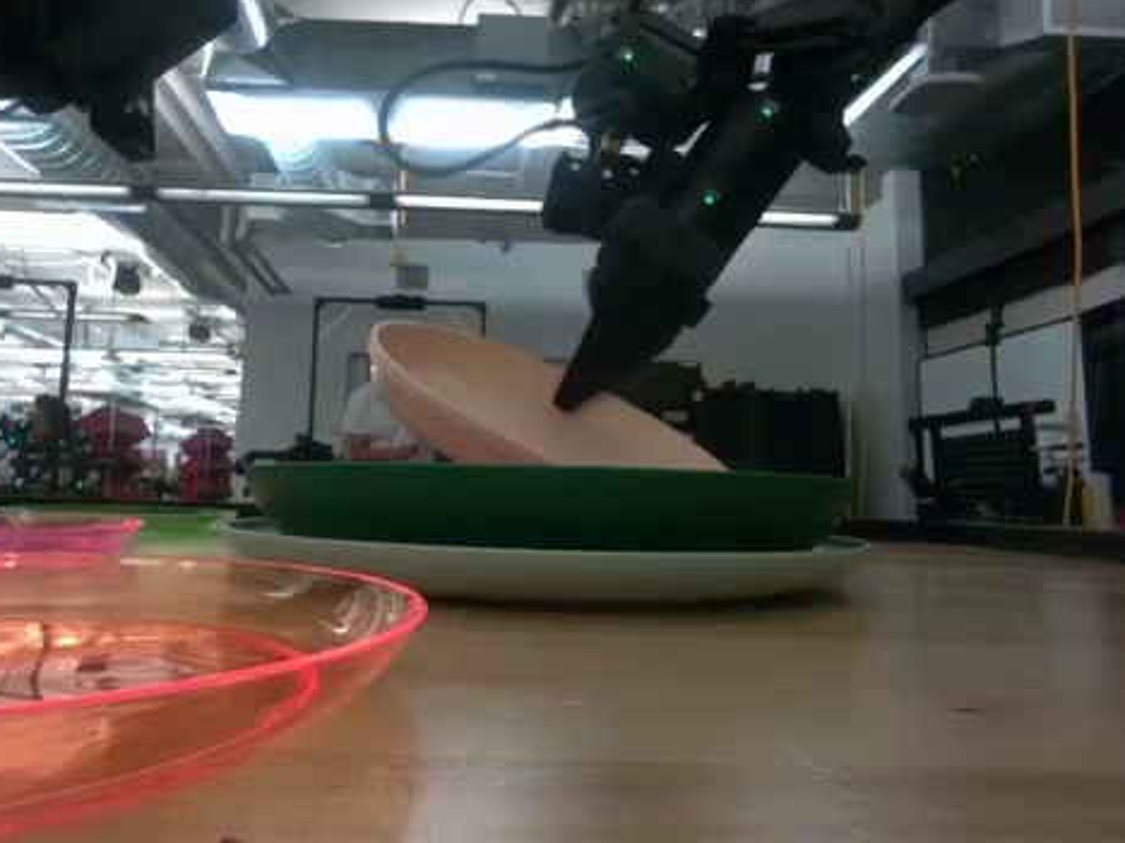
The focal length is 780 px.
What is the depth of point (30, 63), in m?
0.357
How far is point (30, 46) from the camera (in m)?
0.333
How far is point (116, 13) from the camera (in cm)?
33.1
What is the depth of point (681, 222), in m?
0.363
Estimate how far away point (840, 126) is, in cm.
43.1
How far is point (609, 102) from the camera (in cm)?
46.3
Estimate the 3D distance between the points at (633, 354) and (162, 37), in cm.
27.6
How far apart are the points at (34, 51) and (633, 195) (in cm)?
27.1
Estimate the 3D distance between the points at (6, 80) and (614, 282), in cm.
29.9
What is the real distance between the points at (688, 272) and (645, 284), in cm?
6.2
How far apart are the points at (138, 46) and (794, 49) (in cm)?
33.1
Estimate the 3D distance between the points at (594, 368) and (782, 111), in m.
0.172
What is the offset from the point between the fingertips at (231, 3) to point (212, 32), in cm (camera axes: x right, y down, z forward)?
-1.0, 1.0, 0.5
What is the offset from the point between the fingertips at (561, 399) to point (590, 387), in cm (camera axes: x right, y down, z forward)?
1.5, -0.7, -0.9
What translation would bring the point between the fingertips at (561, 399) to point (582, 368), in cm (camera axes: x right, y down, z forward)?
1.1, -1.8, -1.0
